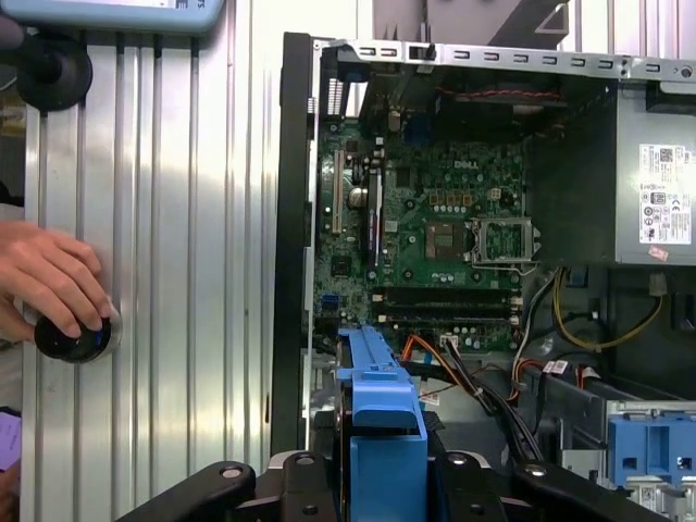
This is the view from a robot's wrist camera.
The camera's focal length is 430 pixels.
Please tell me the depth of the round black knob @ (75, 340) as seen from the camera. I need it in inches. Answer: 15.9 inches.
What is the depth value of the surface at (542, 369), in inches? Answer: 16.9 inches.
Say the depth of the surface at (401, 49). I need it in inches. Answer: 12.1 inches.
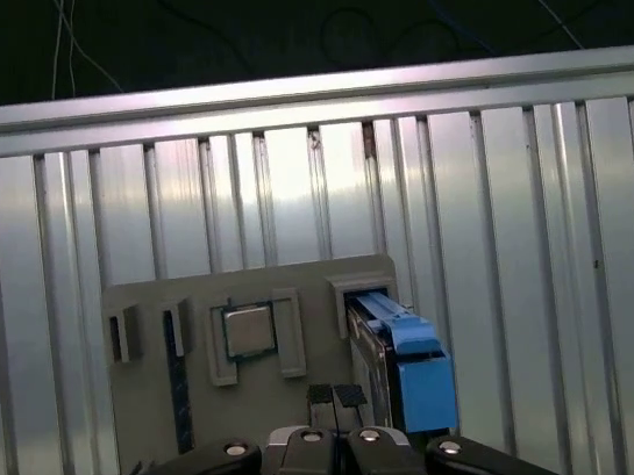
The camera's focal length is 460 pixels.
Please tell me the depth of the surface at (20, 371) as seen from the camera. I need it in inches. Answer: 12.8 inches.
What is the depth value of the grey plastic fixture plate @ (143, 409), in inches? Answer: 12.6 inches.
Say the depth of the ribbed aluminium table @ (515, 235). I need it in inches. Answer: 13.5 inches.
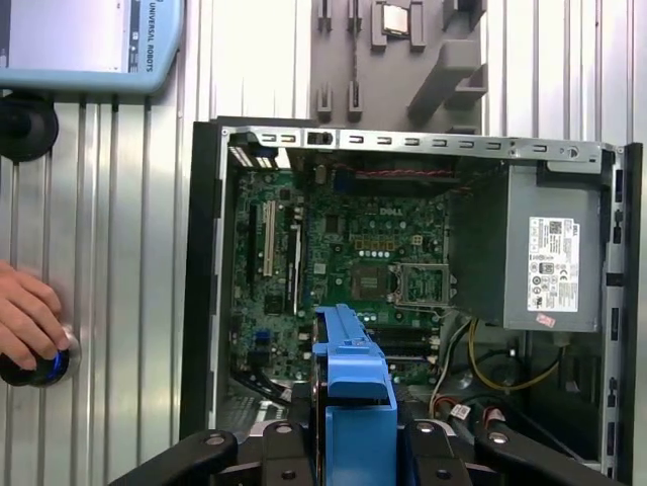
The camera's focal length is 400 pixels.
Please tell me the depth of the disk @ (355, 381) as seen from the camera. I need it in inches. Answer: 4.8 inches.
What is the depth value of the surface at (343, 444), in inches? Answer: 4.7 inches.
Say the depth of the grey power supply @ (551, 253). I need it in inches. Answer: 13.0 inches.
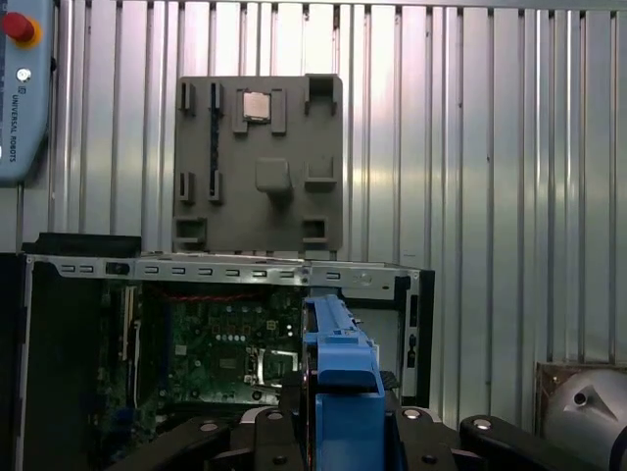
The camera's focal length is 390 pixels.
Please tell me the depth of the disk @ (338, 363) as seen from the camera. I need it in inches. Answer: 4.9 inches.
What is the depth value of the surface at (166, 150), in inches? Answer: 19.4 inches.
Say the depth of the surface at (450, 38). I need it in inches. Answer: 19.7 inches.
